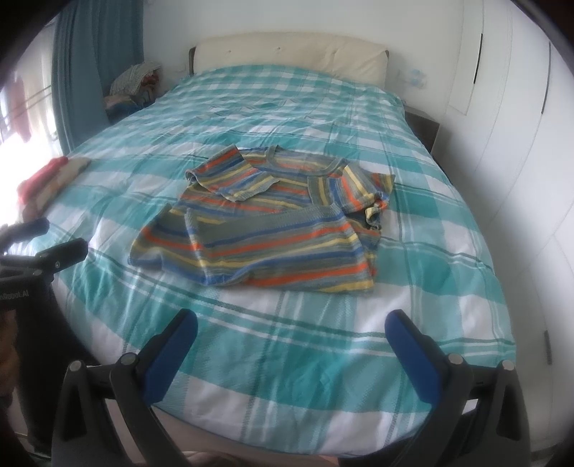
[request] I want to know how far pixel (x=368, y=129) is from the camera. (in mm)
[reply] 691 mm
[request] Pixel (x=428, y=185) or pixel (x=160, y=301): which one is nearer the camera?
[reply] Pixel (x=160, y=301)
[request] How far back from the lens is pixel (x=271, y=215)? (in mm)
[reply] 355 mm
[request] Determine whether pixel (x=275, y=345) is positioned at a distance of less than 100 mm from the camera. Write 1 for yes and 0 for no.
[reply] 0
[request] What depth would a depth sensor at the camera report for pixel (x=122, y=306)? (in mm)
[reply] 235 mm
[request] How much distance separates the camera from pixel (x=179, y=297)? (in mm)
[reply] 254 mm
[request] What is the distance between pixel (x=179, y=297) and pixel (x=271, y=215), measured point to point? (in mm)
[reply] 190 mm
